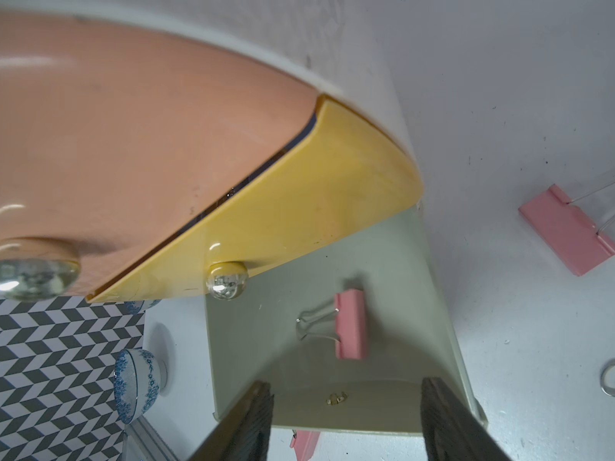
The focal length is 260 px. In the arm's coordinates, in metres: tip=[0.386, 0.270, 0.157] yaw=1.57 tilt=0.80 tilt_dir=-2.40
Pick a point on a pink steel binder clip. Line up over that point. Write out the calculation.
Pink steel binder clip: pixel (583, 247)
Going straight down, the gripper lands at: (428, 320)
Error right in the picture ≈ 0.092 m
Error up in the picture ≈ 0.053 m
Picture right, in the arm's axes = (cos(yaw), sin(yaw)) = (cos(1.57), sin(1.57)) = (0.001, 1.000)
Picture up, in the arm's axes = (-sin(yaw), cos(yaw)) = (-1.000, 0.001)
Move = error right × picture right + error up × picture up = 0.092 × (0.001, 1.000) + 0.053 × (-1.000, 0.001) = (-0.053, 0.092) m
Target = tip + move = (0.386, 0.270) + (-0.053, 0.092) = (0.333, 0.362) m
Length of the move = √((-0.053)² + 0.092²) = 0.106 m
Lined up already (within 0.02 m)? 0.106 ≥ 0.02, so no
